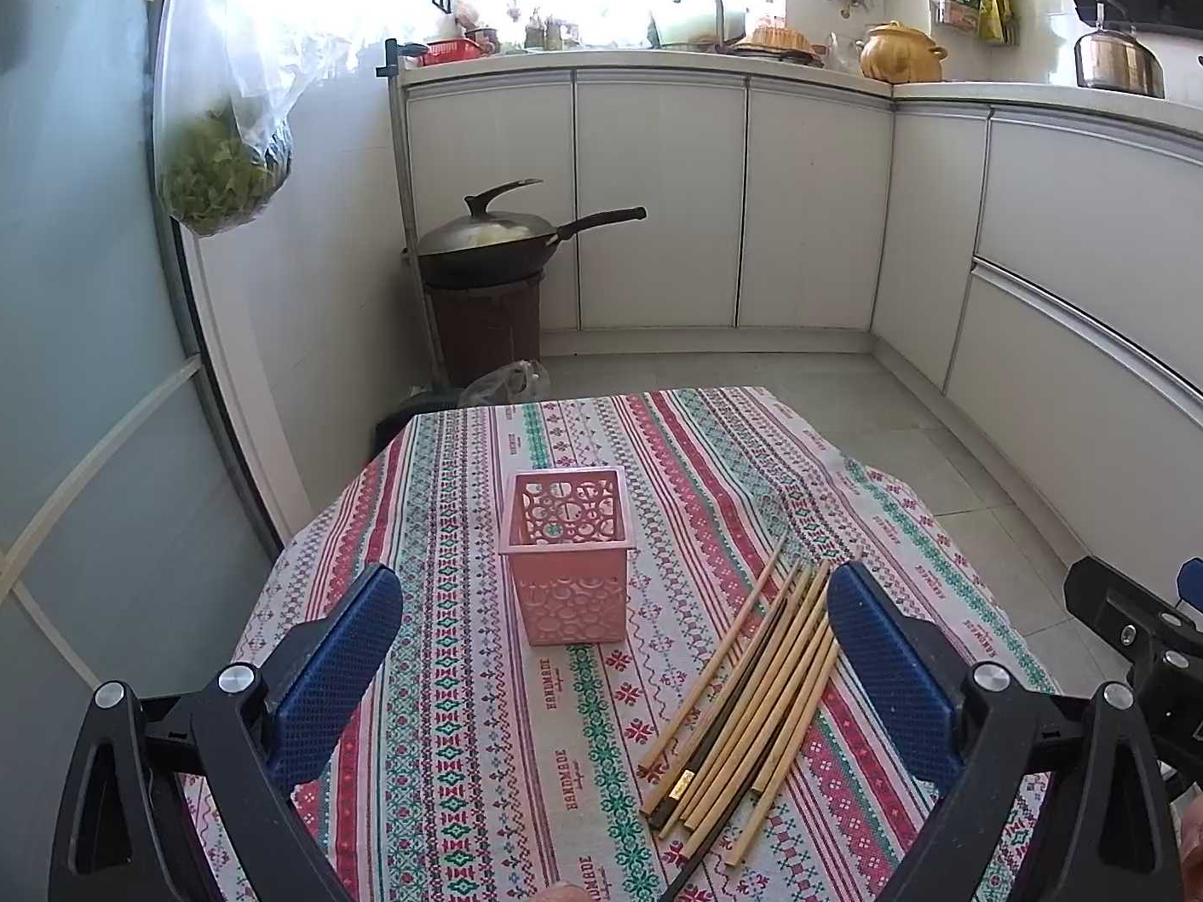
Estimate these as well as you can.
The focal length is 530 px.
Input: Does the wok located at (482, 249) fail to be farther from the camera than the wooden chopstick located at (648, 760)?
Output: no
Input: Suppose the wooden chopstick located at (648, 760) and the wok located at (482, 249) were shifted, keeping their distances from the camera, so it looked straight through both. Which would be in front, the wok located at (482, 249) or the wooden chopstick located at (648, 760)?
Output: the wooden chopstick
